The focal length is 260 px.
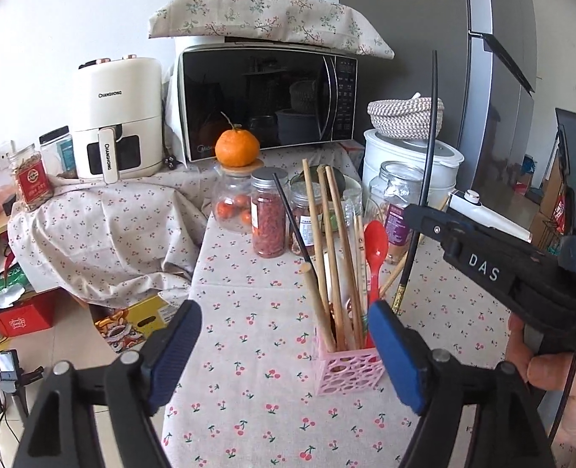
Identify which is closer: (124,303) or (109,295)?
(109,295)

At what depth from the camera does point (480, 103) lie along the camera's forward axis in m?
0.454

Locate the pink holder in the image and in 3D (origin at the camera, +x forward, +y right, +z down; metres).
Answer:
(348, 371), at (0.218, 0.058, 0.131)

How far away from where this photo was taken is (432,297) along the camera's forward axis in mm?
371

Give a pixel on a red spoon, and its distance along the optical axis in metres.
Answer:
(376, 246), 0.243 metres

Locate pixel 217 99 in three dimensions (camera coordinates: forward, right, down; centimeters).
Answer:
(47.0, -14.4, -27.7)

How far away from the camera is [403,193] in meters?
0.382

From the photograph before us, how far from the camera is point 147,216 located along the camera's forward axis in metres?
0.508

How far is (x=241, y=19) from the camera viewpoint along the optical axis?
0.375m

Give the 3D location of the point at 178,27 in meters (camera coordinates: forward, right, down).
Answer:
(0.314, -0.187, -0.360)

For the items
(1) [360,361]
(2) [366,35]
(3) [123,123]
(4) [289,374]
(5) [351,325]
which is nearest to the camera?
(1) [360,361]

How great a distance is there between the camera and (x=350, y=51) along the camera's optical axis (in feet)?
1.702

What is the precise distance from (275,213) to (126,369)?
348mm

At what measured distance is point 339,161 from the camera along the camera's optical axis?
29.97 inches

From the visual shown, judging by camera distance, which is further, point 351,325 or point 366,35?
point 366,35

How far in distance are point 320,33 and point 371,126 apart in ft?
1.404

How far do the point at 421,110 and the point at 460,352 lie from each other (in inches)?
16.88

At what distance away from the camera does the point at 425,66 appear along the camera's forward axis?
0.549 metres

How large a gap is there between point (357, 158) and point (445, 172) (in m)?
0.404
